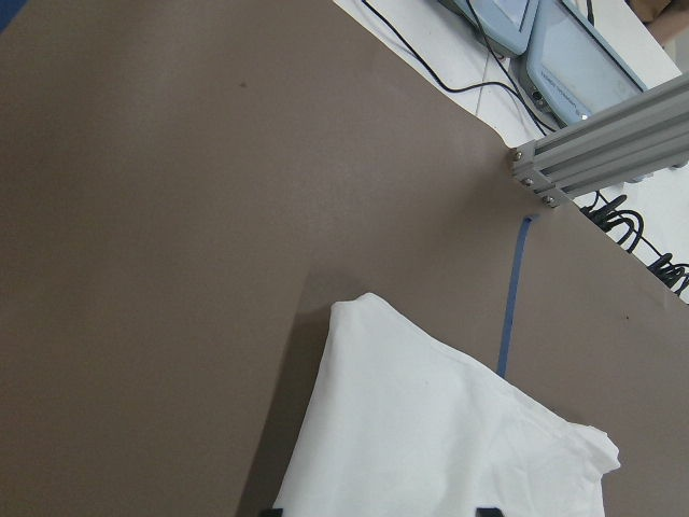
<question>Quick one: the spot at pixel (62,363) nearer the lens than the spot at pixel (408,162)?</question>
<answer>Yep.</answer>
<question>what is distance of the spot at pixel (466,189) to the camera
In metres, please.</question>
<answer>0.430 meters.</answer>
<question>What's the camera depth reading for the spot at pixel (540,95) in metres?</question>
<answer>0.705 meters.</answer>
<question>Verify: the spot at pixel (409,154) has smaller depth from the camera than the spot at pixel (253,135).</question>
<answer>Nope.</answer>
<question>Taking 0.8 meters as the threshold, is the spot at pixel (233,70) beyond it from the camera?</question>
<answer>Nope.</answer>
